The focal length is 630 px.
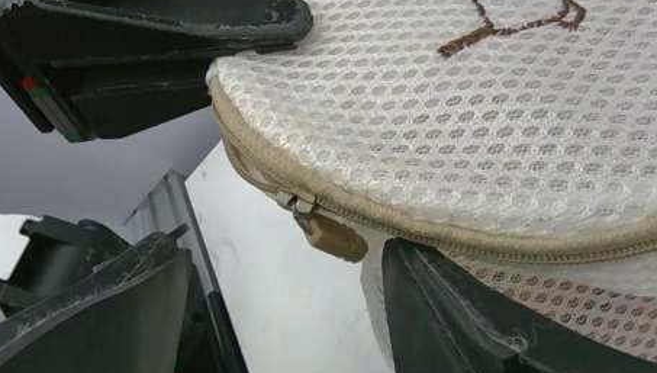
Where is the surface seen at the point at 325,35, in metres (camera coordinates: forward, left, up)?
(0.166, 0.001, 0.040)

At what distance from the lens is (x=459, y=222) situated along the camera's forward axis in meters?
0.130

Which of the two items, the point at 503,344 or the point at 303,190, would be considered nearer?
the point at 503,344

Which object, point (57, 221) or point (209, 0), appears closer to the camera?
point (209, 0)

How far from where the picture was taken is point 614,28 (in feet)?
0.491

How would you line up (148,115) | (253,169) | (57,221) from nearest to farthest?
(253,169), (148,115), (57,221)

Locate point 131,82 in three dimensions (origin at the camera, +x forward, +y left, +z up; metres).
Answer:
(0.181, 0.058, 0.031)

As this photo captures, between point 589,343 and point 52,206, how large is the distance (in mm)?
727

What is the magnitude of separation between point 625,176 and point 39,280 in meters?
0.375

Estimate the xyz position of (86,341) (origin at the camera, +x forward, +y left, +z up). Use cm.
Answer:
(8.2, 3.2, -2.1)

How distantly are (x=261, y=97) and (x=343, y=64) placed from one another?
2.3 cm

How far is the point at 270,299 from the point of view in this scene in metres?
0.472

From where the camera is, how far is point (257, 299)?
1.581 ft

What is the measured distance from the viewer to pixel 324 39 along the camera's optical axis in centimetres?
16.5

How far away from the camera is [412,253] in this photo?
128 millimetres

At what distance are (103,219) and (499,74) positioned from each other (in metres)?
0.679

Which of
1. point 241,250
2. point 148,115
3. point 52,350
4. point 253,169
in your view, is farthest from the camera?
point 241,250

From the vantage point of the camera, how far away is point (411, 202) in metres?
0.134

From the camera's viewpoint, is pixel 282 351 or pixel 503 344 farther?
pixel 282 351

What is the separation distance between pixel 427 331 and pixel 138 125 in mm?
124

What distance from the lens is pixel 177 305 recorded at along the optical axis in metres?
0.143

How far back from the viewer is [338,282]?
0.427 m
